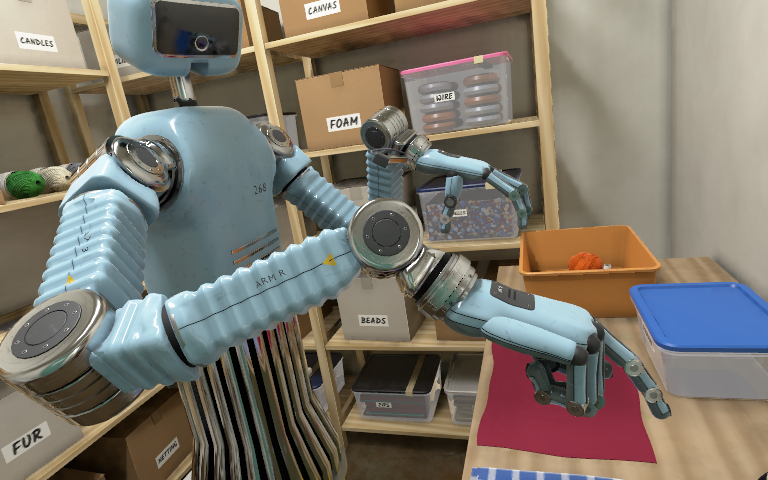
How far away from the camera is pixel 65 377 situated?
1.179 feet

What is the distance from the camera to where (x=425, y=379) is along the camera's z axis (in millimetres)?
2010

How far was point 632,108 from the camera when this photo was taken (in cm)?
173.3

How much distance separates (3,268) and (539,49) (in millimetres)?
2025

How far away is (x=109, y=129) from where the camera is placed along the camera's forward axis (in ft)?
7.099

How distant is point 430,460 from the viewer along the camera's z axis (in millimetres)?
1918

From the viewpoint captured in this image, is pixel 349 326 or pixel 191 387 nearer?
pixel 191 387

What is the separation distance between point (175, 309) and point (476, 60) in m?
1.370

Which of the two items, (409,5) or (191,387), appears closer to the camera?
(191,387)

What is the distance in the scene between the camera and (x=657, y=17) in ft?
5.353

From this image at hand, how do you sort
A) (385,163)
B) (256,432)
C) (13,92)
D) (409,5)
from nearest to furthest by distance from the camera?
(385,163) < (256,432) < (409,5) < (13,92)

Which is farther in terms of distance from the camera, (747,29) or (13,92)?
(13,92)

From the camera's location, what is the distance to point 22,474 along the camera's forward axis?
136.8 cm

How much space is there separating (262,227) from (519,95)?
53.67 inches

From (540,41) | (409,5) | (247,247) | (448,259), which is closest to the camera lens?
(448,259)

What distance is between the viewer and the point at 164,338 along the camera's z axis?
364 millimetres

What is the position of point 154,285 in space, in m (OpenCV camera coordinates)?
(-0.389, 0.077, 0.777)

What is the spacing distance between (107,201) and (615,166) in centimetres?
178.9

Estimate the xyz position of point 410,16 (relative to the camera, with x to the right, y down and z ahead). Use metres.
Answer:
(0.086, -0.721, 1.477)

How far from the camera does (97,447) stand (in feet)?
5.716

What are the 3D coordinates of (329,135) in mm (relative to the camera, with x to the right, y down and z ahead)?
(-203, -390, 1708)

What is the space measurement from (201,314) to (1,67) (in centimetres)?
148.2

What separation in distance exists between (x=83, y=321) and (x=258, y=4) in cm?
154.7
